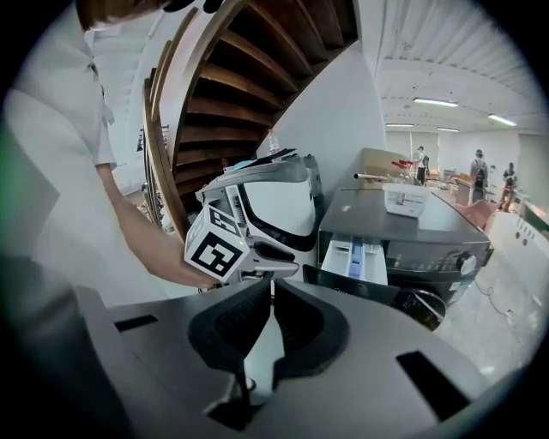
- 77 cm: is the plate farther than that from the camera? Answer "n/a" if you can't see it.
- n/a
